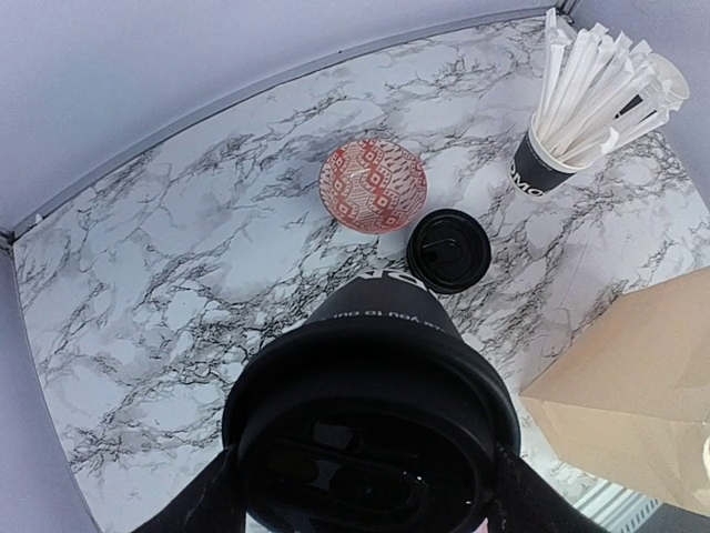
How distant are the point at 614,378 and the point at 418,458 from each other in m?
0.29

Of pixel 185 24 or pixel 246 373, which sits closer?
pixel 246 373

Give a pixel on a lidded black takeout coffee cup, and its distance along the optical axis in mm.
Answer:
[371, 412], 77 mm

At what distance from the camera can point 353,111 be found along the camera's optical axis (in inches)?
19.09

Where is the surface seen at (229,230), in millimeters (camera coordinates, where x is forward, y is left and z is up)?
(437, 162, 53)

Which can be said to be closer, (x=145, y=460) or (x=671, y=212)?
(x=145, y=460)

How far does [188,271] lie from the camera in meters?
0.42

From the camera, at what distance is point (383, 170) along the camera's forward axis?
17.37 inches

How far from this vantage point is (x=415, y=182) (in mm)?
416

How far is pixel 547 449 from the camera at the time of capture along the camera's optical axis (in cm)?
38.4

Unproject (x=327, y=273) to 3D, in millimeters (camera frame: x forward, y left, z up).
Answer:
(428, 39, 0)

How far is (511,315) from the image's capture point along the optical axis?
423 millimetres

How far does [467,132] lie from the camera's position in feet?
1.59

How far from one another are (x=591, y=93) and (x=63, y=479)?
805 mm

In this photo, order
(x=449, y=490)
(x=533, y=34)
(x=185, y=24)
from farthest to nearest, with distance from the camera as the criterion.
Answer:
(x=533, y=34), (x=185, y=24), (x=449, y=490)

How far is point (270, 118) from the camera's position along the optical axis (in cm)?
47.8

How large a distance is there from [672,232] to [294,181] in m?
0.59

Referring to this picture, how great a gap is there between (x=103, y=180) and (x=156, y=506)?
453 mm

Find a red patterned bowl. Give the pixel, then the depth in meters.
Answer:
(373, 184), 0.446 meters
